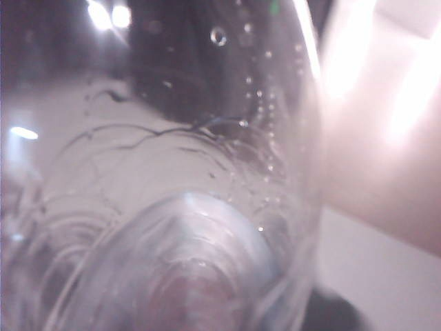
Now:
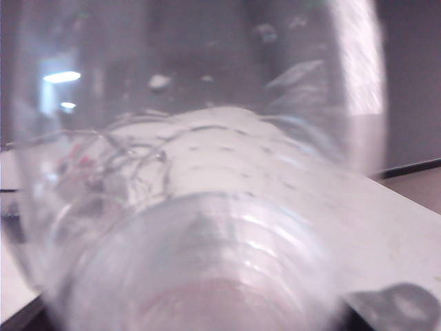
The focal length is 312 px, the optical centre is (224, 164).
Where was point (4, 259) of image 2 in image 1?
out of view
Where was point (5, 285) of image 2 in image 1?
out of view
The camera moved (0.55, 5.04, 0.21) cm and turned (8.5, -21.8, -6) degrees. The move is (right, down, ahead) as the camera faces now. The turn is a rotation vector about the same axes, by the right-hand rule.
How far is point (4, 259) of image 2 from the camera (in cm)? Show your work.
Same point in image 1: out of view, so can't triangulate
Depth ≈ 25.5 cm
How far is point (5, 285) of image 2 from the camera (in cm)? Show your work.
Same point in image 1: out of view, so can't triangulate
Depth ≈ 23.3 cm
